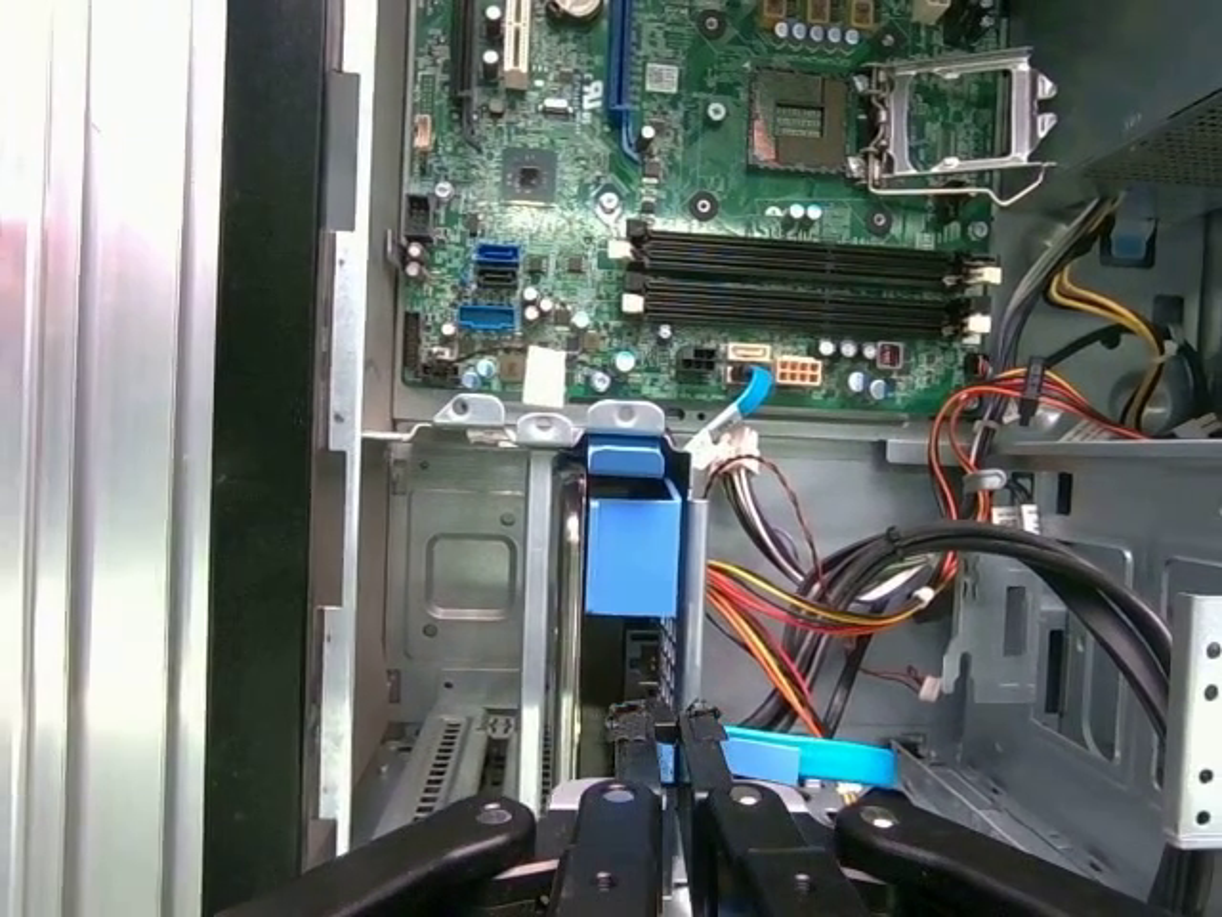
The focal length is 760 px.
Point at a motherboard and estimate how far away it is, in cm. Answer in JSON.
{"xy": [638, 201], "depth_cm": 31.2}
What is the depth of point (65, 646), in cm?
31.2
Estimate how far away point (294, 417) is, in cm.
14.8
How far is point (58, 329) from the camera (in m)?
0.31
